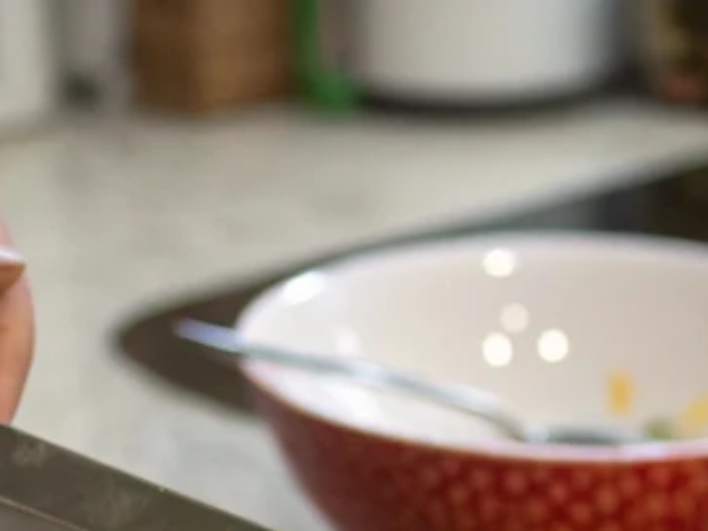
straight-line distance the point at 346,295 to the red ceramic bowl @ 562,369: 6.1 centimetres.
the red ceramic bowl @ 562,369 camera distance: 77.8 centimetres.
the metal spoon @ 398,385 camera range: 73.9 centimetres.
